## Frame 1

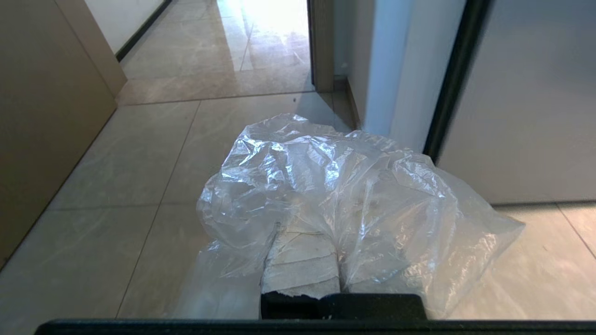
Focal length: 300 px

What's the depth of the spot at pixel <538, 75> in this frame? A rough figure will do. 578 millimeters
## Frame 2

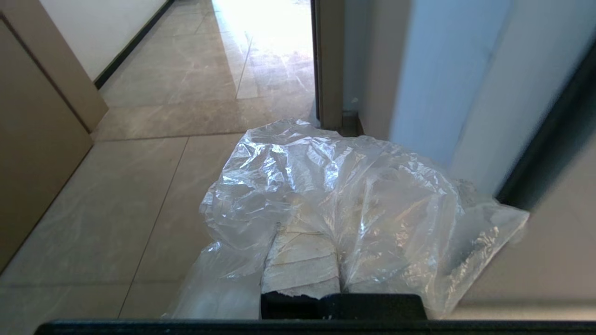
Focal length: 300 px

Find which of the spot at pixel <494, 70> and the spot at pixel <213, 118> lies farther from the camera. The spot at pixel <213, 118>
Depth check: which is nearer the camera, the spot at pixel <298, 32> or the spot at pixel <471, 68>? The spot at pixel <471, 68>
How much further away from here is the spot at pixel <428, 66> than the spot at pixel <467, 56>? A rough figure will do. 117 millimeters
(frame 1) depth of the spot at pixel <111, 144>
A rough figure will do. 1240 millimeters
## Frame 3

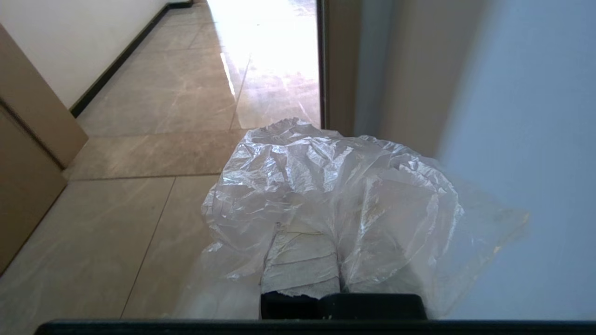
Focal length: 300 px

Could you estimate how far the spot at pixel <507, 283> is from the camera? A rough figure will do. 316 millimeters
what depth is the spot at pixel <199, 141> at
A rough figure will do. 1210 millimeters
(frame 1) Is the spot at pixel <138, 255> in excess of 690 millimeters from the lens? Yes
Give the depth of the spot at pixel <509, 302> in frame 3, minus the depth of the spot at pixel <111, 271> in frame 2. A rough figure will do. -531 millimeters
